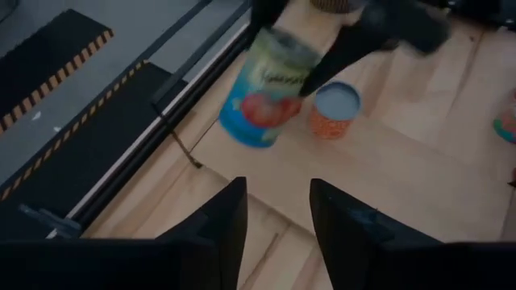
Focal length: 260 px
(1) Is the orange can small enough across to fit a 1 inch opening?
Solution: no
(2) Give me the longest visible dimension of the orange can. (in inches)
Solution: 3.1 inches
